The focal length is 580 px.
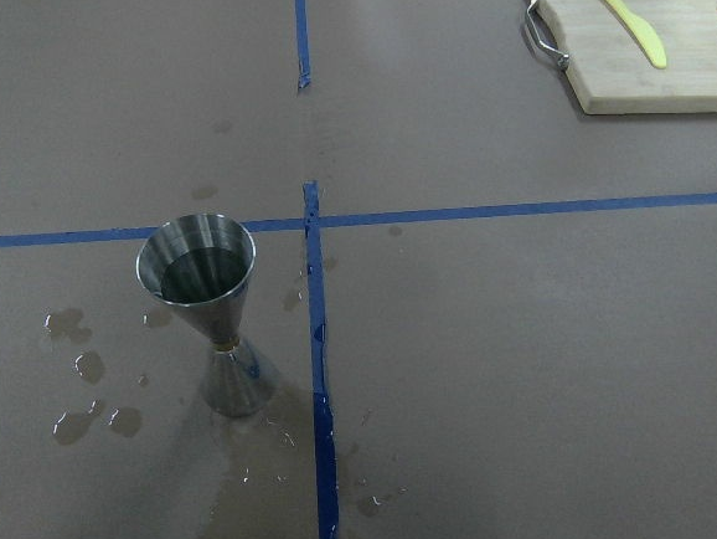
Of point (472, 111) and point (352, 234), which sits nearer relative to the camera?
point (352, 234)

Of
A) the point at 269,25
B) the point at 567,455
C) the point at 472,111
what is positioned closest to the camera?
the point at 567,455

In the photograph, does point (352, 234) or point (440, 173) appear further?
point (440, 173)

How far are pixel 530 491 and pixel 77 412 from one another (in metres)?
0.245

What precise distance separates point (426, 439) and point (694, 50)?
0.432m

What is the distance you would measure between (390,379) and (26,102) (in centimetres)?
38.8

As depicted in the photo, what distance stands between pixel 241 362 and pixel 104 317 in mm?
103

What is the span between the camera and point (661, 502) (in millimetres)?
291

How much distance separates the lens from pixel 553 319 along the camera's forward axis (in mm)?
356

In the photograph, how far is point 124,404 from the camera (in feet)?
1.050

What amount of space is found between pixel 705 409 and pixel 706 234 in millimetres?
138

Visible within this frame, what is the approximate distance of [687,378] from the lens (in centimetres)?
33.3

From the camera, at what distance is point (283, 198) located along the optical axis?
417 mm

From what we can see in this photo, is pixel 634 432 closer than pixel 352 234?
Yes

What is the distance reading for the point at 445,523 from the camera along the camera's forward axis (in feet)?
0.932

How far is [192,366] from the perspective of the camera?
335mm

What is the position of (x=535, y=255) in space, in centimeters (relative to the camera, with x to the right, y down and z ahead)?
(11.8, -1.0, 38.7)

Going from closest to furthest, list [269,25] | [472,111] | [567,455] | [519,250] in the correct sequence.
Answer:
[567,455] → [519,250] → [472,111] → [269,25]

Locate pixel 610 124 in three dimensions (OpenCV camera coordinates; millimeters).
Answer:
(206, -118, 470)

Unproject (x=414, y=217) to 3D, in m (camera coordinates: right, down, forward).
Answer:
(0.040, -0.036, 0.406)

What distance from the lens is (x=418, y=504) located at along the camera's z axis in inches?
11.39

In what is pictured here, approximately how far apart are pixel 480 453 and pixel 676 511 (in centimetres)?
10.0

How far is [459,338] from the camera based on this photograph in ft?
1.141
